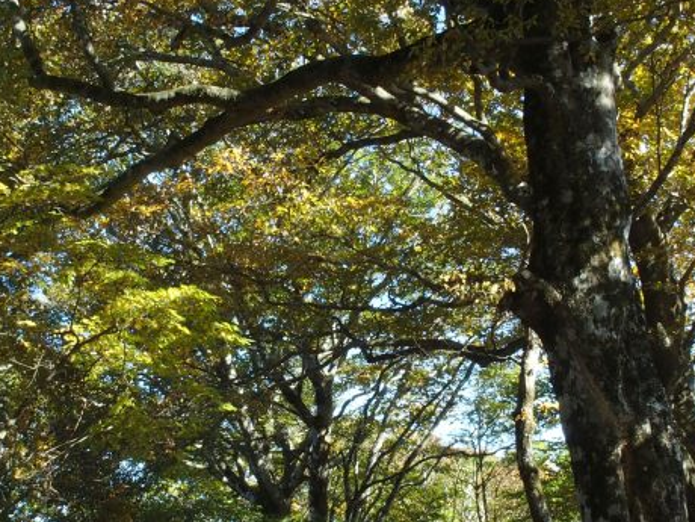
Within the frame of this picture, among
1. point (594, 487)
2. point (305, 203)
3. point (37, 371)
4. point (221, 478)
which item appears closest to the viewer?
point (594, 487)

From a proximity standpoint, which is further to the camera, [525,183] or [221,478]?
[221,478]

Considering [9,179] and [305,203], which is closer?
[9,179]

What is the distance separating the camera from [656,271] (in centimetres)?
1061

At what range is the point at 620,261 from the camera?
277 inches

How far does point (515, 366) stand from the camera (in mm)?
16250

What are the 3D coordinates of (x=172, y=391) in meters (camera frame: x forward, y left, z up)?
(12.13, 2.20, -1.65)

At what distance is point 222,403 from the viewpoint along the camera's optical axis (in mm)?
11412

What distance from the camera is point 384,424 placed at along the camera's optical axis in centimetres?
1541

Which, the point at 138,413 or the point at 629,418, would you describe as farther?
the point at 138,413

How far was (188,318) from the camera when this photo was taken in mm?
10434

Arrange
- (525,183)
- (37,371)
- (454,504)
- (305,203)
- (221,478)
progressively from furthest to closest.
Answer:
(454,504)
(221,478)
(305,203)
(37,371)
(525,183)

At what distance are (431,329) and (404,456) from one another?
24.0ft

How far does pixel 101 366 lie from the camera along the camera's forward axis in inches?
396

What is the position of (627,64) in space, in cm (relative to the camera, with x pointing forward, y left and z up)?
(951, -263, 181)

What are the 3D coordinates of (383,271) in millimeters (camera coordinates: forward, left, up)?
(10376, -373, -131)

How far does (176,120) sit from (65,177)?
1.22 metres

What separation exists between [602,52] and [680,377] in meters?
4.11

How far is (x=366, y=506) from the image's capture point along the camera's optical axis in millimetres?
15447

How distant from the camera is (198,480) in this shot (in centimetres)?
1461

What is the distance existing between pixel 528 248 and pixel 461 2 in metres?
2.97

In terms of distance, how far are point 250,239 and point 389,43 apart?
14.8 ft

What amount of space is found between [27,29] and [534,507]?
683cm
